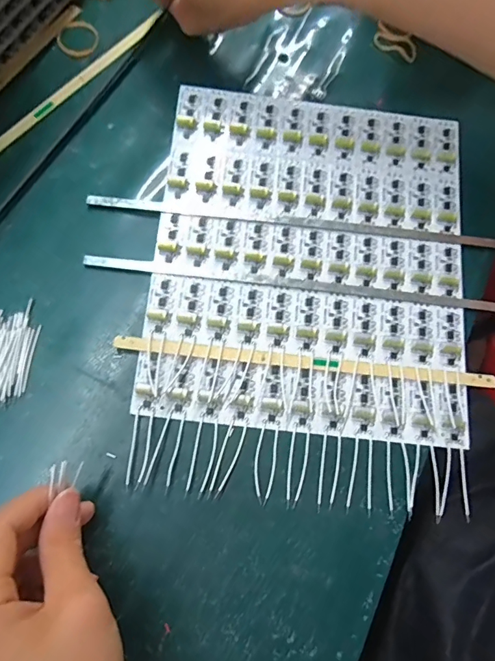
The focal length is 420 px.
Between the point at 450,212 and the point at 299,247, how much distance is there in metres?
0.11

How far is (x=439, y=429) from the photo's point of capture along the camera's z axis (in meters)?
0.25

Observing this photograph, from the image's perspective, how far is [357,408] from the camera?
0.812ft

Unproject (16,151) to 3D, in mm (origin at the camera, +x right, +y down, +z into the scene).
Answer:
(-154, -117, 293)

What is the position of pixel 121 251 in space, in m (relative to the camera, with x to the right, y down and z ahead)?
(-0.079, -0.048, 0.272)

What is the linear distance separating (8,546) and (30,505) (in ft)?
0.07

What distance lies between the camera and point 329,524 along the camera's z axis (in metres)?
0.22

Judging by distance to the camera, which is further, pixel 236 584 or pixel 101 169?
pixel 101 169

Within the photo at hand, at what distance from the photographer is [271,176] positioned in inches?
11.80

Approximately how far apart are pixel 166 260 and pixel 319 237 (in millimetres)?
100

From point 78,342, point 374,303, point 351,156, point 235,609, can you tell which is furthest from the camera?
point 351,156

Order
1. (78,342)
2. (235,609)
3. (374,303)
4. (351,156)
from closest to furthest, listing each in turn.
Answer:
1. (235,609)
2. (78,342)
3. (374,303)
4. (351,156)

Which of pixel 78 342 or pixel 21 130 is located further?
pixel 21 130

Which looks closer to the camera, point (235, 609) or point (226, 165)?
point (235, 609)

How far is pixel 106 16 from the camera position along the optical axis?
0.35m

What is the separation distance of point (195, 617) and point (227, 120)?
12.14 inches

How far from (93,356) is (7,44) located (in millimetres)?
236

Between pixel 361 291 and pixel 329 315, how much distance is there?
2.6 cm

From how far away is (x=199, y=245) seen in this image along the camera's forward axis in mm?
271

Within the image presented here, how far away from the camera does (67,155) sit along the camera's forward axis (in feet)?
0.97

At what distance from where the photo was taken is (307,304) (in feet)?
0.89

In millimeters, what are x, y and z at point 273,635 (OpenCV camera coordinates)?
(13, 157, 198)

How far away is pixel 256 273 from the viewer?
274mm
